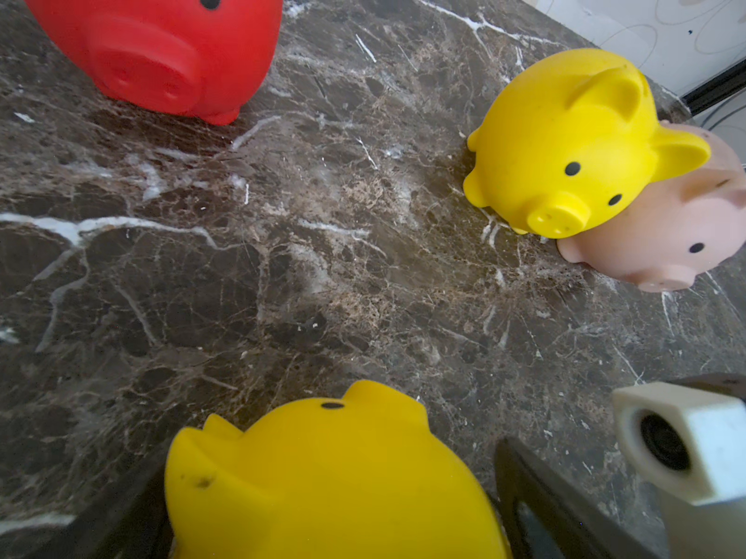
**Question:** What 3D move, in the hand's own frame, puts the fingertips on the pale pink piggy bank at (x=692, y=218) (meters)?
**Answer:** 0.232 m right; 0.029 m up; 0.137 m forward.

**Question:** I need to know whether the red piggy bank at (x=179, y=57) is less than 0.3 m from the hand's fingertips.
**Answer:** yep

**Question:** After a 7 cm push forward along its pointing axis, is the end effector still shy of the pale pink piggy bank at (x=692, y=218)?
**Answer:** yep

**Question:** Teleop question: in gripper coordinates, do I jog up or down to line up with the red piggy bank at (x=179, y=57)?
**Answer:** Up.

